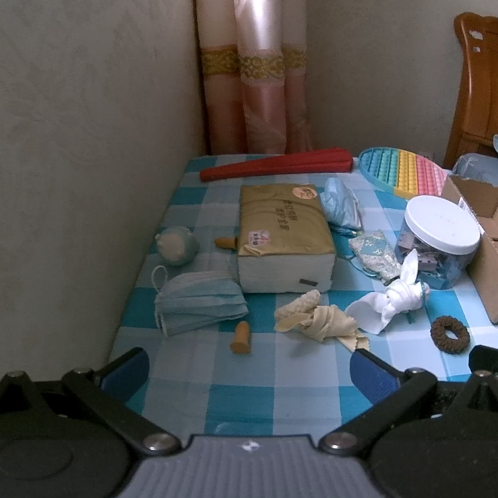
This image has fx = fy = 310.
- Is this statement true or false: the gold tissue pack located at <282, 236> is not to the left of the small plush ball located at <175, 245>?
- True.
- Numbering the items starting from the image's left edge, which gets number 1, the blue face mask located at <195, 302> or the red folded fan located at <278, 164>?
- The blue face mask.
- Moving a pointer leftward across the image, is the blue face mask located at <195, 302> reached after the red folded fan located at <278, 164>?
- Yes.
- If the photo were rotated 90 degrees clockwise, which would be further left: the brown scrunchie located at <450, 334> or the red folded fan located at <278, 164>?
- The brown scrunchie.
